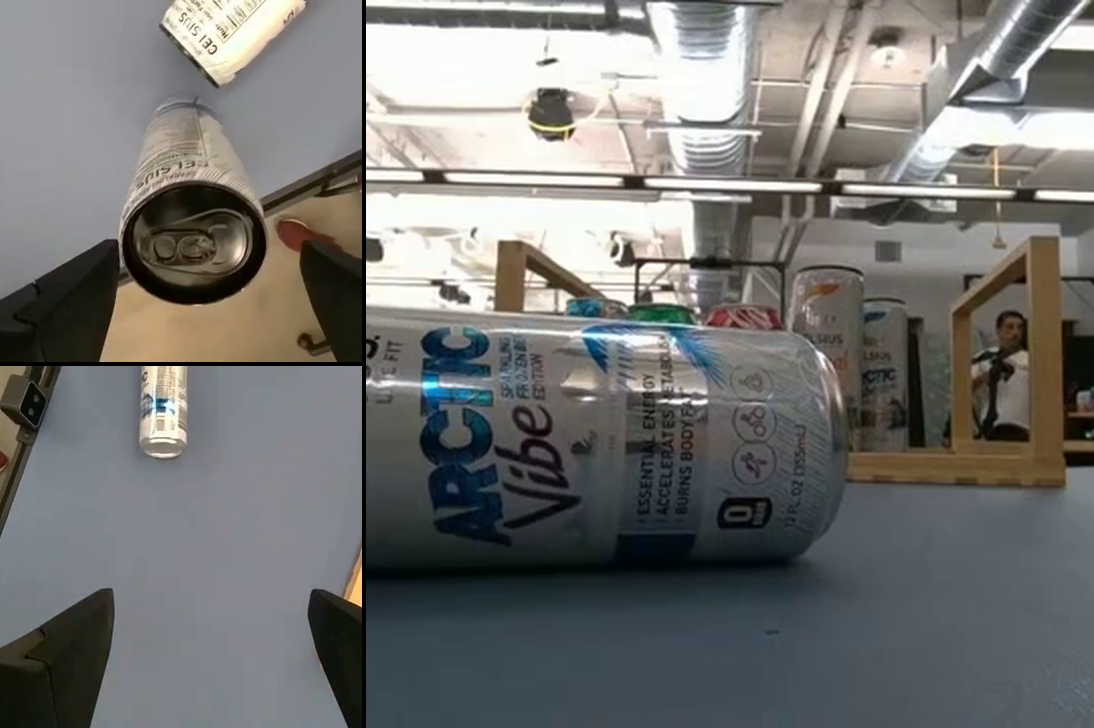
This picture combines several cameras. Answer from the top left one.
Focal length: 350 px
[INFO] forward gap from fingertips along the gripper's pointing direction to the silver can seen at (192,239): 1.3 cm
